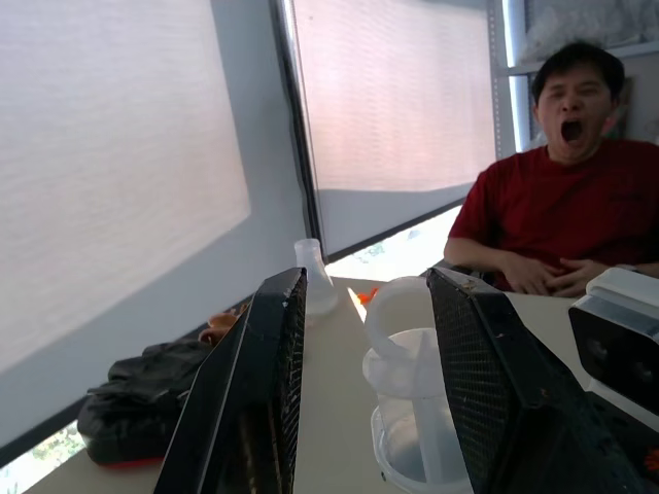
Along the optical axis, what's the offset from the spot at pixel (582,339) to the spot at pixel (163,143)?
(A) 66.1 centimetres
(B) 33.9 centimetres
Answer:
(A) 66.1 centimetres
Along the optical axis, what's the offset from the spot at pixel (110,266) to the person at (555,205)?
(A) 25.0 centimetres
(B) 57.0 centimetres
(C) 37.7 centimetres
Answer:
(A) 25.0 centimetres
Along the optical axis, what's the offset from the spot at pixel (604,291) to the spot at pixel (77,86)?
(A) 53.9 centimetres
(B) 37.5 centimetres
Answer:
(A) 53.9 centimetres
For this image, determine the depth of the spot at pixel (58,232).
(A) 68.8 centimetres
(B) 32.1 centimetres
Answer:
(A) 68.8 centimetres
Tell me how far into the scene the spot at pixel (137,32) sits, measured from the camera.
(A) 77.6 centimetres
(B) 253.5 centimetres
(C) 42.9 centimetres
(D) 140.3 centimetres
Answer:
(A) 77.6 centimetres
